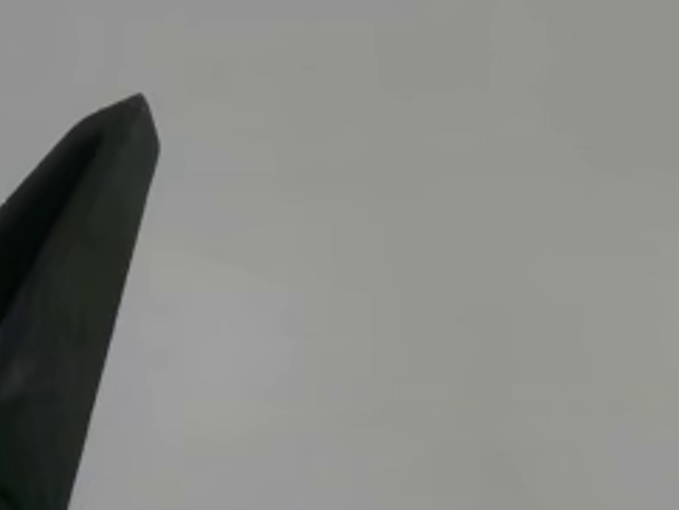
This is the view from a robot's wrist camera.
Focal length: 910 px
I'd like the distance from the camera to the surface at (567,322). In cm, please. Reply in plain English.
27.5 centimetres or so.

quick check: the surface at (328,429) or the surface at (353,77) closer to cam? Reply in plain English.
That would be the surface at (328,429).

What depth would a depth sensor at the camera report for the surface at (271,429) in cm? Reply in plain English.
It's about 26.2 centimetres away.

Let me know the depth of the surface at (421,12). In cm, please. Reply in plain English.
The surface at (421,12) sits about 38.8 centimetres away.

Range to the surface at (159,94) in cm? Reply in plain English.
The surface at (159,94) sits about 36.3 centimetres away.

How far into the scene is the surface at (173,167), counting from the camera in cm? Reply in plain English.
The camera is 33.5 centimetres from the surface at (173,167).

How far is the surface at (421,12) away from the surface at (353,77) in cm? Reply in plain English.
I get 5.3 centimetres.

